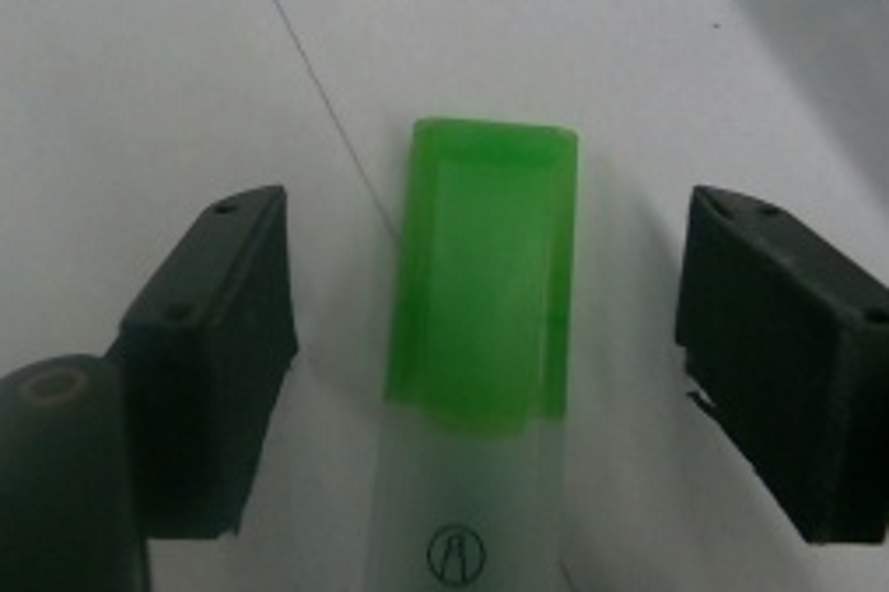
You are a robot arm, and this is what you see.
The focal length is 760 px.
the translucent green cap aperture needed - 0.9in.
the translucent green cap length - 1.6in.
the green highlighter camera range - 3.7in.
